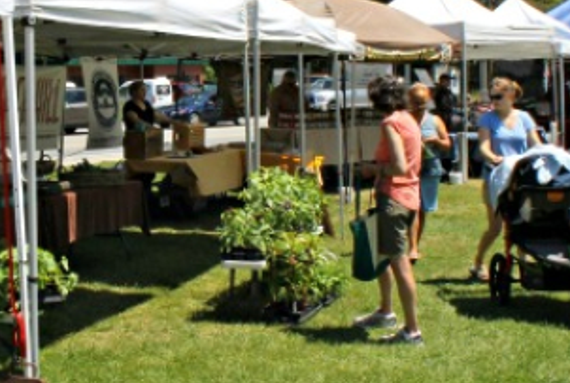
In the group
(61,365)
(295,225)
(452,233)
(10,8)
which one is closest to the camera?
(10,8)

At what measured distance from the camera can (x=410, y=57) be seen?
13.7m

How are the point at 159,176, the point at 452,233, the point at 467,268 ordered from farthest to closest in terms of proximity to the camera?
1. the point at 159,176
2. the point at 452,233
3. the point at 467,268

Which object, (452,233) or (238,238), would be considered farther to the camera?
(452,233)

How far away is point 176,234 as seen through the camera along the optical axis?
10.9m

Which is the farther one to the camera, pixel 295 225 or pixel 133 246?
pixel 133 246

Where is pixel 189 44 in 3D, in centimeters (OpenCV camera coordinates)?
(-110, -172, 1147)

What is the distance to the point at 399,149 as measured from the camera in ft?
21.0

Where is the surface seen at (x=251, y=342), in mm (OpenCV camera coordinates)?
(-225, 993, 6666)

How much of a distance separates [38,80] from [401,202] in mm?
4179

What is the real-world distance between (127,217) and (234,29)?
6.24ft

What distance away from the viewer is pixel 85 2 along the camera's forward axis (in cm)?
557

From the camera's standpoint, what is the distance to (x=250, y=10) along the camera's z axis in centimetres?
792

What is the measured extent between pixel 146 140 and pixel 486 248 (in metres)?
3.58

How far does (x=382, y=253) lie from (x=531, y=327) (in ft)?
4.64

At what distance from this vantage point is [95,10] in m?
5.68

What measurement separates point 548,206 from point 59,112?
462 cm

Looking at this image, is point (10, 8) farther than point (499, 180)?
No

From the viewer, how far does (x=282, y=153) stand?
452 inches

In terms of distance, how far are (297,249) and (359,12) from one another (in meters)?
6.70

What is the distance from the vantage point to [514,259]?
7.83 metres

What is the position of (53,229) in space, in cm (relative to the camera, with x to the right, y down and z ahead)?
(-170, 29, 723)

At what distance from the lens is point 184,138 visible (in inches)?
416
